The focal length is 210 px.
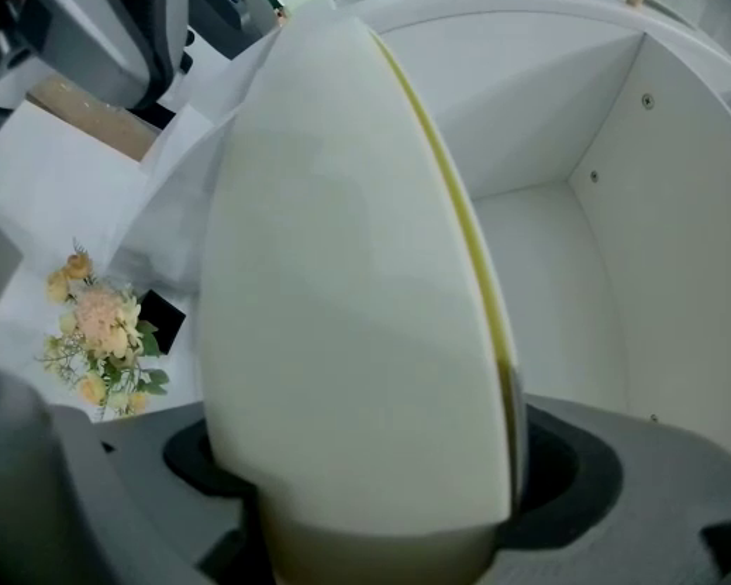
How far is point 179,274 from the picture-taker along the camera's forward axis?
1.160 feet

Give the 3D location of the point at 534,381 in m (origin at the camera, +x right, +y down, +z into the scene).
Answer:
(0.213, 0.114, 0.213)

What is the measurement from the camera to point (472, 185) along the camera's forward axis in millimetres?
241

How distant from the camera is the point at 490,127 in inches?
5.99

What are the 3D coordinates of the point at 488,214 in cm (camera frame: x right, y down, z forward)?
(17.4, -11.1, 26.6)

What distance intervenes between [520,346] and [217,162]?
388 millimetres

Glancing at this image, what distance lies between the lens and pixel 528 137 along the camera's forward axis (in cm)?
15.8

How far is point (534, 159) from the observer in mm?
189

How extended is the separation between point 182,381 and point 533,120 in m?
0.754

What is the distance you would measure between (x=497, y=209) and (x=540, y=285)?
4.79 inches

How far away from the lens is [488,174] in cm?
21.9

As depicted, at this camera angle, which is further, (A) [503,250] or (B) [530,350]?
(A) [503,250]

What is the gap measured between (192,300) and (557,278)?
72.4 cm

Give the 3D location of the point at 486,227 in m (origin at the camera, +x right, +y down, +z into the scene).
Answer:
(0.169, -0.091, 0.265)

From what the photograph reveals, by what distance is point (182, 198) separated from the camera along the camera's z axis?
0.595 feet

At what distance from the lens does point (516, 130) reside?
0.152 m

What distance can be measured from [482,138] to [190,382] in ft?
2.267

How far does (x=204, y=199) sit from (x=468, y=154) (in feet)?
0.959

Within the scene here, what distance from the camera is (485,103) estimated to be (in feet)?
0.420
